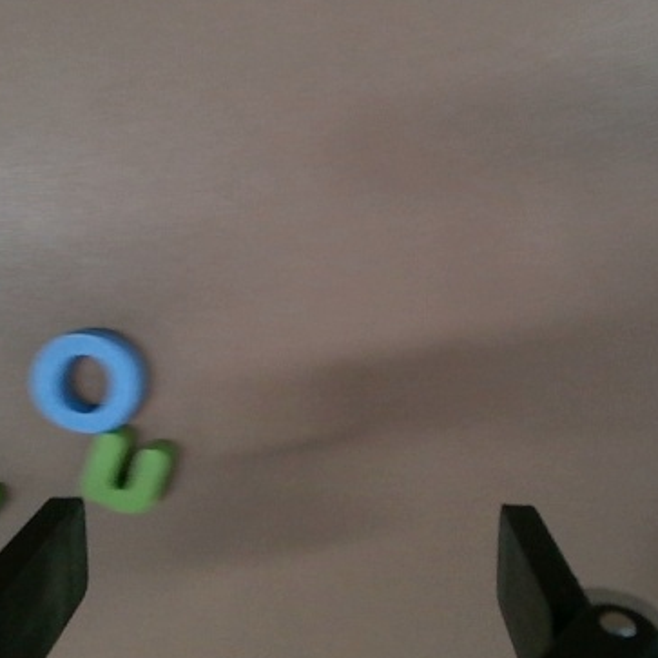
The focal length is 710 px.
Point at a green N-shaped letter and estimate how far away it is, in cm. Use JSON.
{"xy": [124, 477], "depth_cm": 22.9}
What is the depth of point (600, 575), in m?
0.231
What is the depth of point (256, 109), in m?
0.214
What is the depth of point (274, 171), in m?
0.217
